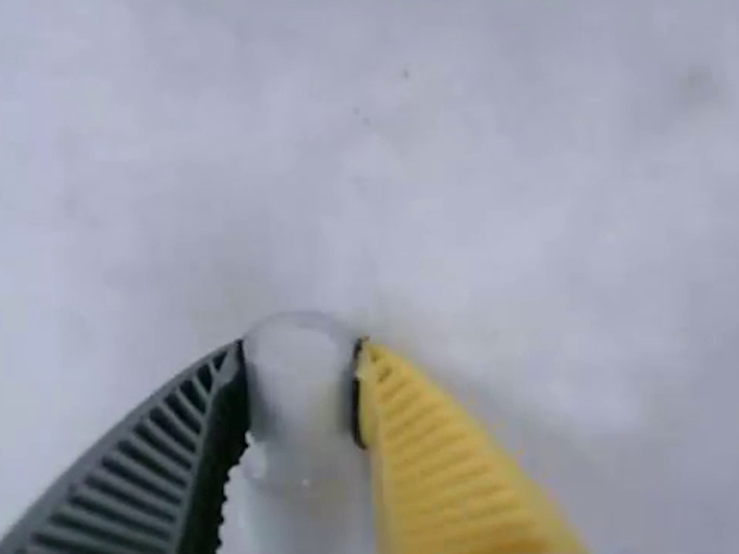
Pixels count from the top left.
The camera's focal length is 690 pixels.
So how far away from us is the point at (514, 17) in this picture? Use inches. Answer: About 4.0 inches
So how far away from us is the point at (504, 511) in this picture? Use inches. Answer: About 3.7 inches
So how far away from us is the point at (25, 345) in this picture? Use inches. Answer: About 5.8 inches
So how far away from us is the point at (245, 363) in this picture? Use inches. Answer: About 4.8 inches
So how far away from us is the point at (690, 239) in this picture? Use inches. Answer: About 4.4 inches
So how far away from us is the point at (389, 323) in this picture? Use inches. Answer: About 5.1 inches
